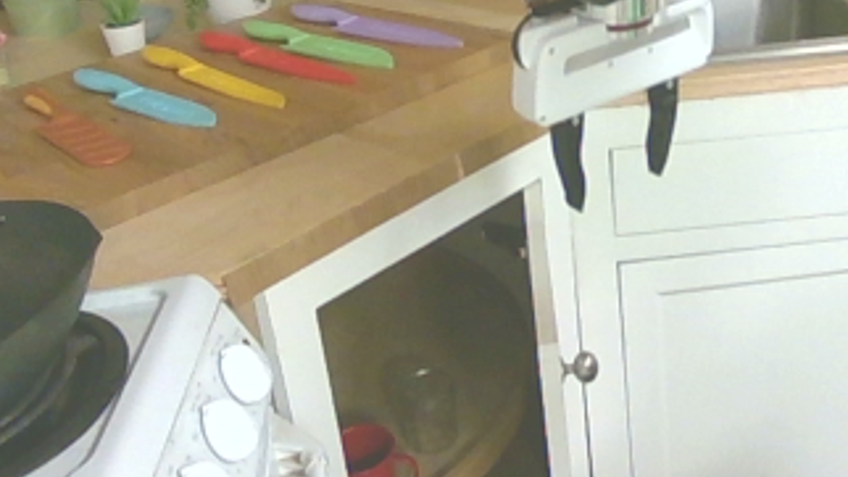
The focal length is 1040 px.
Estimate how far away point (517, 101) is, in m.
0.839
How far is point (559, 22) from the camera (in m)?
0.829
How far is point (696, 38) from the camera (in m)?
0.915
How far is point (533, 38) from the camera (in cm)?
81.6
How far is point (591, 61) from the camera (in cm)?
84.7
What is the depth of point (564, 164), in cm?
89.8
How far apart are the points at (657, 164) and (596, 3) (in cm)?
27.6
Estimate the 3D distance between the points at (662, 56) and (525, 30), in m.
0.143
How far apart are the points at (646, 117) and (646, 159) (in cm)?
4.3
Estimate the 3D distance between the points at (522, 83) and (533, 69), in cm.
1.9
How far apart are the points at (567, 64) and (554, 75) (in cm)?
1.6
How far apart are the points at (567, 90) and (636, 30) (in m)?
0.075
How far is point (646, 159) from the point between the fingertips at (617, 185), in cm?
4.1
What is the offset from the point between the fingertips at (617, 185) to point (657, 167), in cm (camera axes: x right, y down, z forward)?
3.7, -1.6, 1.1
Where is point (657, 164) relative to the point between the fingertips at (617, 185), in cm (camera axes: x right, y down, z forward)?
3.7, -1.9, 1.0
